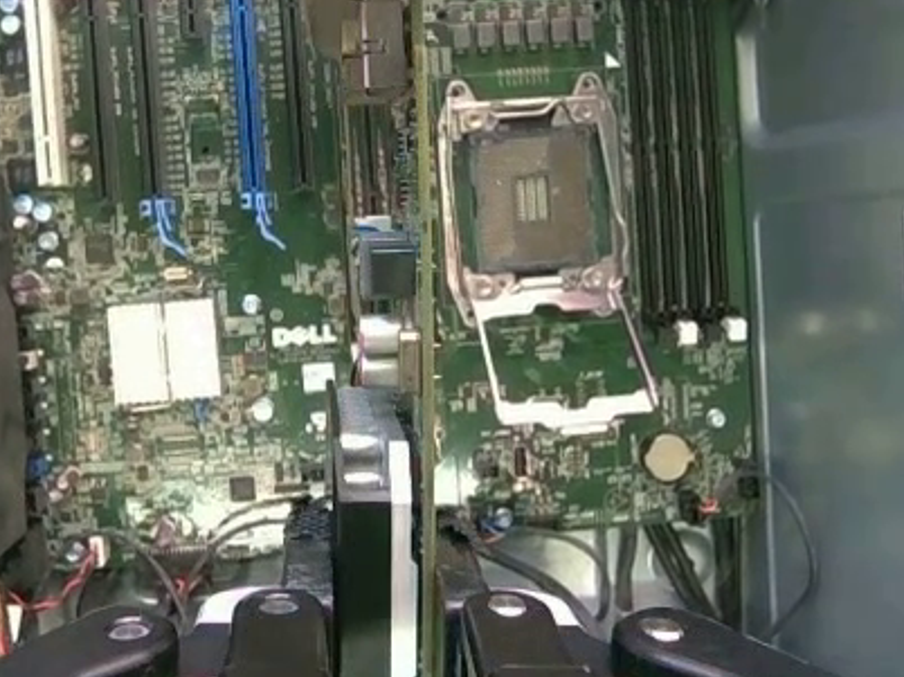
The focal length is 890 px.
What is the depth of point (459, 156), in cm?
37.2
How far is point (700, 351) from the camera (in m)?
0.378
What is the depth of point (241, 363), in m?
0.374
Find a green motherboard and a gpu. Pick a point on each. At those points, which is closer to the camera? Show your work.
Green motherboard: pixel (181, 259), depth ~ 37.1 cm
Gpu: pixel (378, 495), depth ~ 12.9 cm
Comparison: 12.9 < 37.1
Closer: gpu
